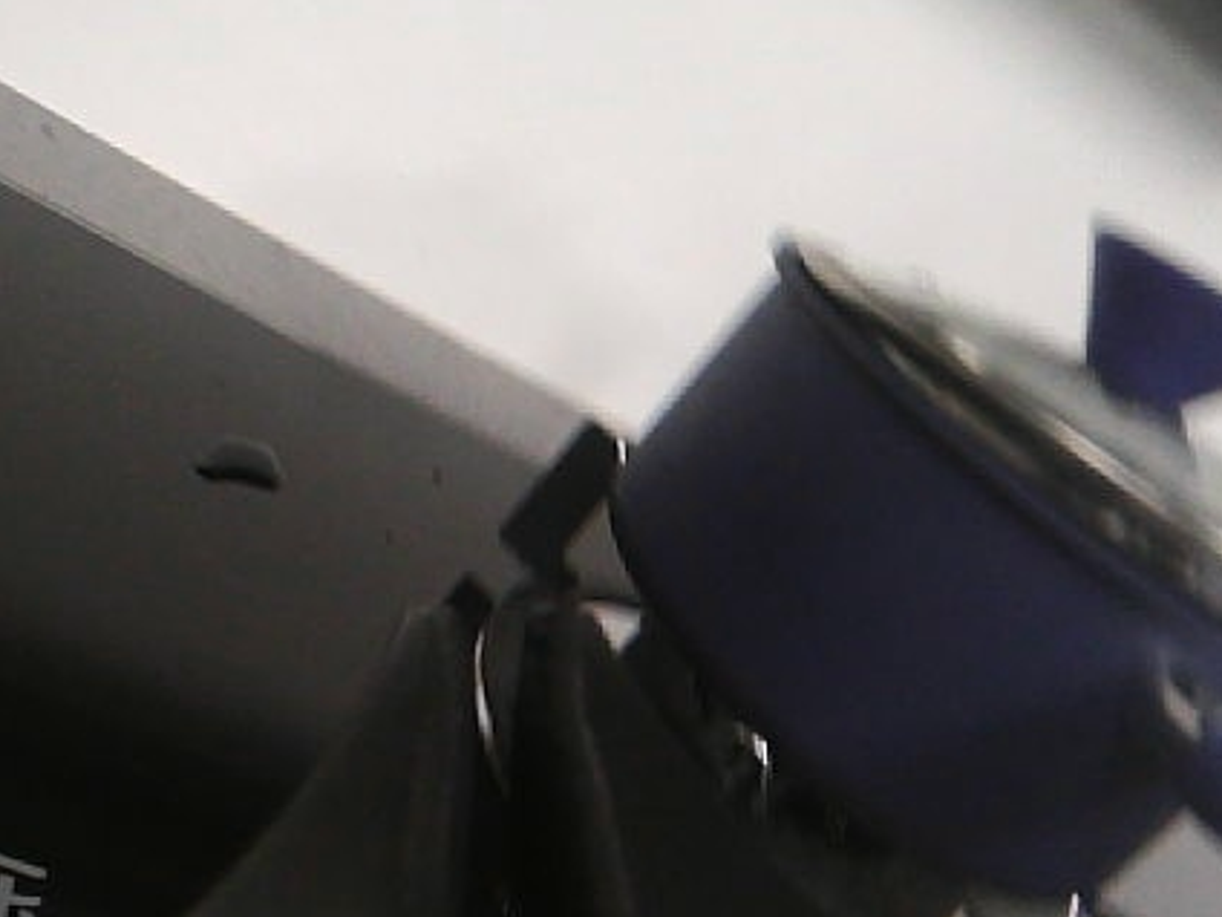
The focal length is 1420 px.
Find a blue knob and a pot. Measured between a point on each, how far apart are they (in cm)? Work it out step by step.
Blue knob: at (1162, 321), depth ≈ 33.2 cm
Pot: at (906, 598), depth ≈ 30.1 cm
Offset in the image plane ≈ 9.0 cm
Depth offset = 33.2 - 30.1 = 3.1 cm
Straight-line distance = sqrt(offset in the image plane^2 + depth offset^2) = sqrt(9.0^2 + 3.1^2) = 9.5 cm
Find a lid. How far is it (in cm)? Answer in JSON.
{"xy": [1076, 439], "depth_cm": 28.7}
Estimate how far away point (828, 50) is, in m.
0.58
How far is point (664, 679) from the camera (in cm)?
36.4
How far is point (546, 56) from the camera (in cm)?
56.9
